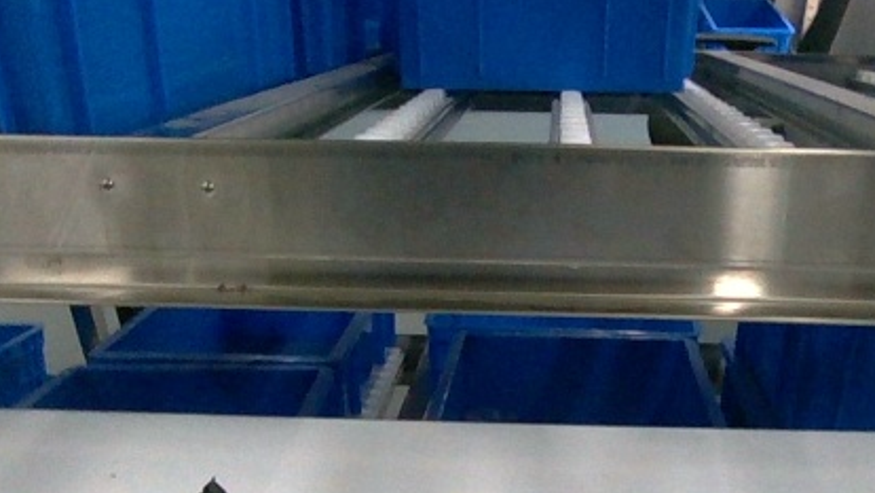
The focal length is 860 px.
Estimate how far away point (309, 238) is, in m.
0.486
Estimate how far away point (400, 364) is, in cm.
141.9
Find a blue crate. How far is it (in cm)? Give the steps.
Location: (478, 30)
Opposite edges: (399, 3), (697, 8)
Size in the image = sqrt((697 - 399)**2 + (8 - 3)**2) = 298 px
True size ~ 31.2 cm
Distance = focal length * true size / size in the image = 860 * 31.2 / 298 = 90.0 cm
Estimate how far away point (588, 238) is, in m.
0.487
